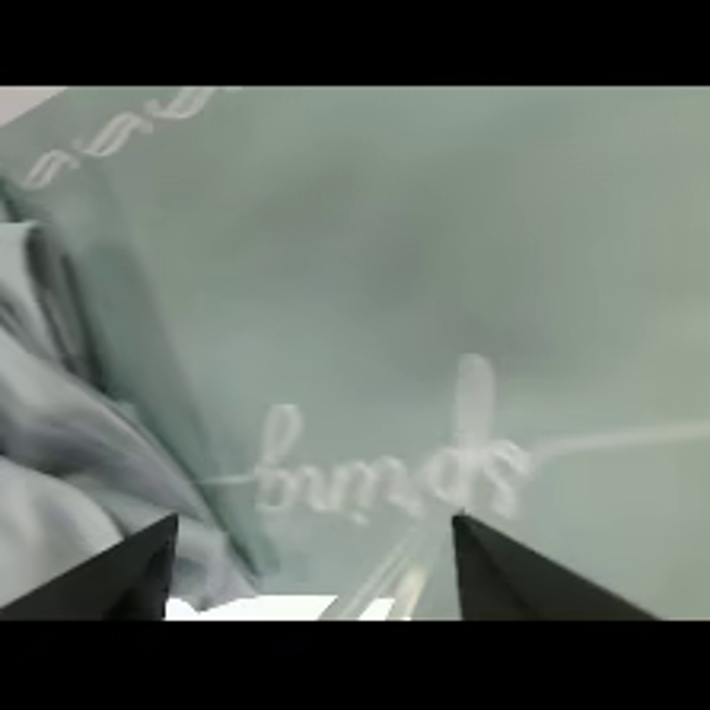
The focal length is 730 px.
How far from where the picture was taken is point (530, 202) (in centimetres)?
19.1

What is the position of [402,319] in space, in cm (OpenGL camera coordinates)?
(1.4, 1.0, -21.4)

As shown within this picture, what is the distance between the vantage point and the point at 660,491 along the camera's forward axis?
0.190m

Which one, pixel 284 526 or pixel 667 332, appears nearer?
pixel 667 332

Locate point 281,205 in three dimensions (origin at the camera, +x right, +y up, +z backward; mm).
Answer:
(-22, 45, -222)

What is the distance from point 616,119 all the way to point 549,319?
0.164 ft

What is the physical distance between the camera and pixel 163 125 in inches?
9.18

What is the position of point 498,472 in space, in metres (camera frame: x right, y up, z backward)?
(0.041, -0.034, -0.211)

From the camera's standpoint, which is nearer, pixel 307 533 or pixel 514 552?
pixel 514 552

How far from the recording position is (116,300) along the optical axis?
0.862ft

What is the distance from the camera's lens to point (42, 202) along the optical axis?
0.265m

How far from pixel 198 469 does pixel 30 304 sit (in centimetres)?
8.8

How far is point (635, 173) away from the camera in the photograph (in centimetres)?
17.9

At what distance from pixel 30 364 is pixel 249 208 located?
0.111 meters

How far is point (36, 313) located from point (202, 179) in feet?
0.285

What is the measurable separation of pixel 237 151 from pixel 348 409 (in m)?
0.086

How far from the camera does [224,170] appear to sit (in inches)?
8.96

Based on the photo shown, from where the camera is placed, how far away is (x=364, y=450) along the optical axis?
0.758ft

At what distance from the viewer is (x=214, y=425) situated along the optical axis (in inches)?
10.15

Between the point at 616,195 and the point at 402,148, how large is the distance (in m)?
0.056
